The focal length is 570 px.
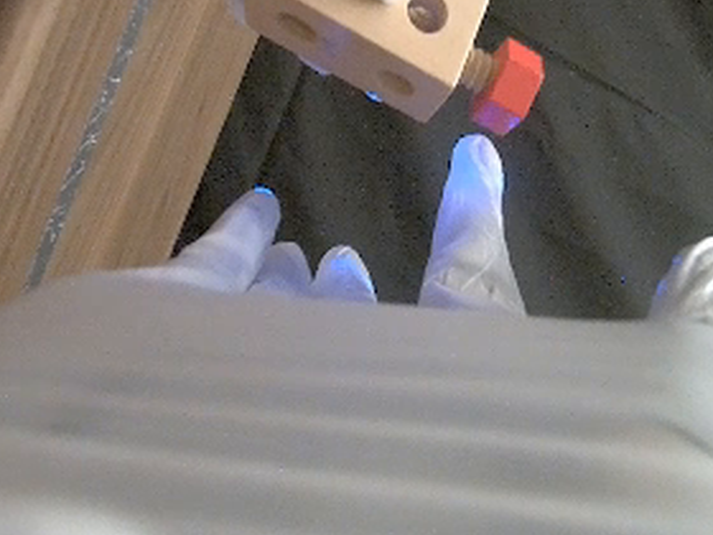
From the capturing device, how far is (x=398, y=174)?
0.614 metres

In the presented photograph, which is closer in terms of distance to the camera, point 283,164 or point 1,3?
point 1,3

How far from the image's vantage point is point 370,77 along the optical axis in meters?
0.163

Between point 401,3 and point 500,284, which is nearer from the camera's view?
point 500,284

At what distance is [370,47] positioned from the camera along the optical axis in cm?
15.2

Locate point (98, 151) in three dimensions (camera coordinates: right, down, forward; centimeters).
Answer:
(-15.5, -6.6, 36.0)

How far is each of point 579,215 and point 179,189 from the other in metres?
0.431

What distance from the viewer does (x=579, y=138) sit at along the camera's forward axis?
622 millimetres

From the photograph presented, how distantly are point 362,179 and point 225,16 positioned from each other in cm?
21.1

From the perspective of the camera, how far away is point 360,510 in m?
0.061

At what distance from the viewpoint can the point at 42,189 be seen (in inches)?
12.61

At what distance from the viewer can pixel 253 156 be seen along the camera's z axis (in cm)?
60.2

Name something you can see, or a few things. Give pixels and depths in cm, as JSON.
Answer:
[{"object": "red screw", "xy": [510, 75], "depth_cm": 17.2}]

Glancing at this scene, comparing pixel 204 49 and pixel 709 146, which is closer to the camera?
pixel 204 49

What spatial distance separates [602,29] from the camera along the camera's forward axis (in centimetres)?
61.3

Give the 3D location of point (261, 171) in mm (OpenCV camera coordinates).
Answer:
(-97, -95, 606)

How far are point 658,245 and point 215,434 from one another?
26.99 inches

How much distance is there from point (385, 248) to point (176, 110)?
25.8 centimetres
